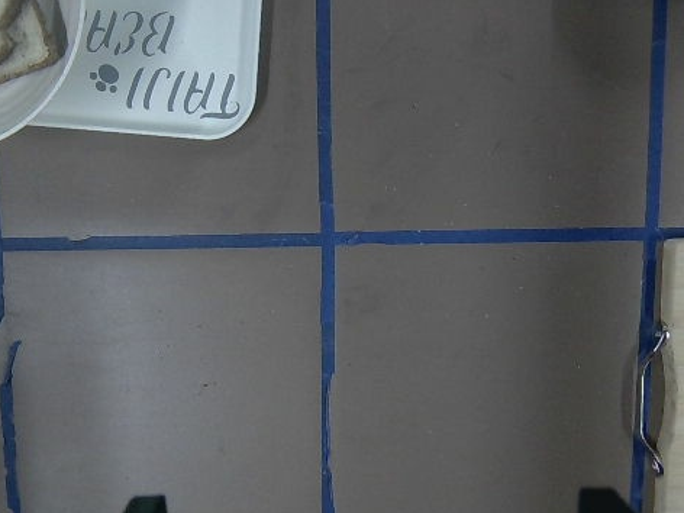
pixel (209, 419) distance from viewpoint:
50.7 cm.
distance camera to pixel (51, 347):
49.3 cm.
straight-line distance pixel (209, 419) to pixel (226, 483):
5.3 cm.
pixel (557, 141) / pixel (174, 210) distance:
28.0 cm.
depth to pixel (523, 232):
49.7 cm.
